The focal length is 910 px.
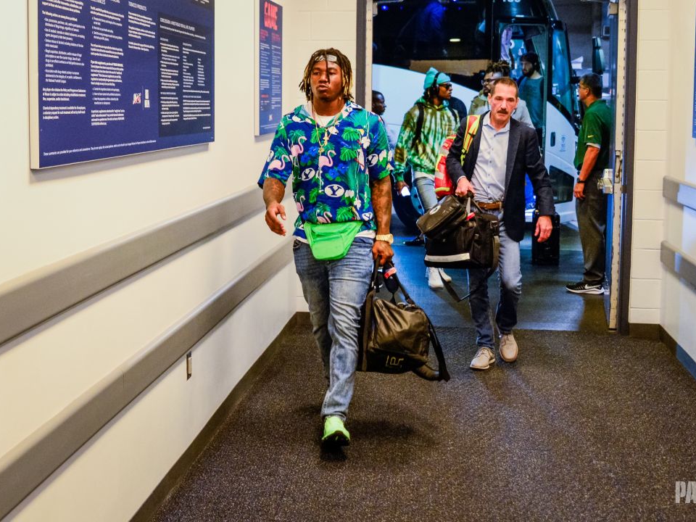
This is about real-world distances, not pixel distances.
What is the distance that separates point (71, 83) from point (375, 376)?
310 centimetres

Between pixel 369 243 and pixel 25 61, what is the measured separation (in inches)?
79.8

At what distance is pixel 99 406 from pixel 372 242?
64.0 inches

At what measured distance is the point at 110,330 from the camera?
2803mm

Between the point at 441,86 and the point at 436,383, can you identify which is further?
the point at 441,86

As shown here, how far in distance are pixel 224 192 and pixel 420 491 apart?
175 centimetres

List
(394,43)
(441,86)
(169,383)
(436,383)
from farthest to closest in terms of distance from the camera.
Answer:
(394,43), (441,86), (436,383), (169,383)

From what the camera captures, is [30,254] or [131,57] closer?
[30,254]

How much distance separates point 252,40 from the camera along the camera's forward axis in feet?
16.1

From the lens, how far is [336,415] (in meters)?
3.88

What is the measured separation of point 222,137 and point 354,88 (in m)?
2.10

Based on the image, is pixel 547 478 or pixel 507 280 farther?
pixel 507 280

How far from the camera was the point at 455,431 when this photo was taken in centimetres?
419

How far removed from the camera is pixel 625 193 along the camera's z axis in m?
6.01

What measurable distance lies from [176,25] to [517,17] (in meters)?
7.07

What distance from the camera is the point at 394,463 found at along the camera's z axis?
12.4 feet

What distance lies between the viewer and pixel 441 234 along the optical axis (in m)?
4.96

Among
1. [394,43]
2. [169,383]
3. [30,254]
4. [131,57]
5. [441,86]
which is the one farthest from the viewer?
[394,43]

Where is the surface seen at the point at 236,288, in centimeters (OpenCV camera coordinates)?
(-55, 13, 448)

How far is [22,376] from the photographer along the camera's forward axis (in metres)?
2.18

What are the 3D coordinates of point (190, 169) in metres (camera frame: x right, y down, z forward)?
(-0.65, -0.38, 3.74)

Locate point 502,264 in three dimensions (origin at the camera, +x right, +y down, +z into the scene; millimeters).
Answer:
(881, 23, 5161)

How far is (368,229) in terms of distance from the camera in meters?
3.95
